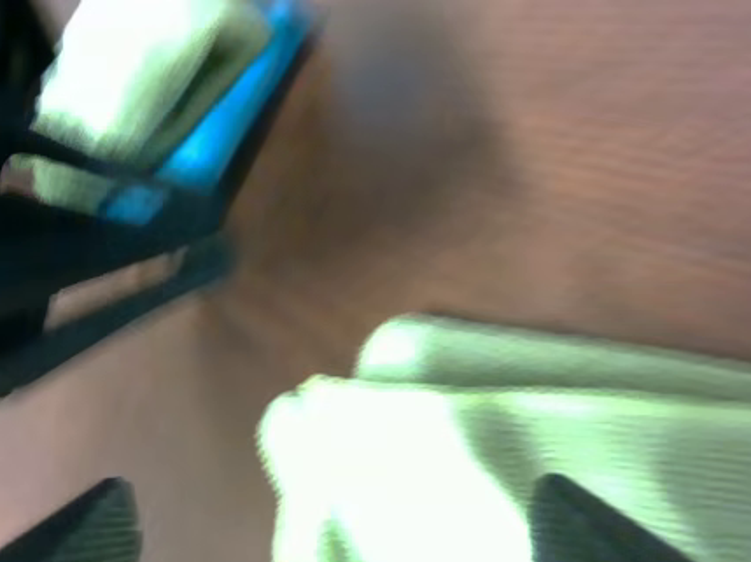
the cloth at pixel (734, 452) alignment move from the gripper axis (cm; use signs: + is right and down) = [11, 3]
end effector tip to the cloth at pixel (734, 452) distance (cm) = 12
